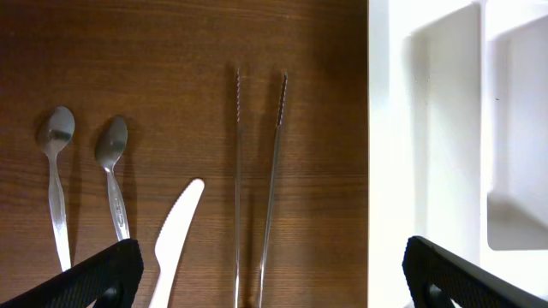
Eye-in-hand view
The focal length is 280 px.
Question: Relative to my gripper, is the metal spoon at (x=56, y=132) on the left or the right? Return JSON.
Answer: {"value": "left"}

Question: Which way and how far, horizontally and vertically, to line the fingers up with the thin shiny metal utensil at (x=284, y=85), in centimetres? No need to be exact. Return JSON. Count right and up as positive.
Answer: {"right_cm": 1, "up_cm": 2}

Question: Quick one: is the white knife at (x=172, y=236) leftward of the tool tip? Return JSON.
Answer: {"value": true}

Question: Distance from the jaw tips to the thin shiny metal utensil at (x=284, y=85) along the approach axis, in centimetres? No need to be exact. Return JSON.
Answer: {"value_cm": 18}

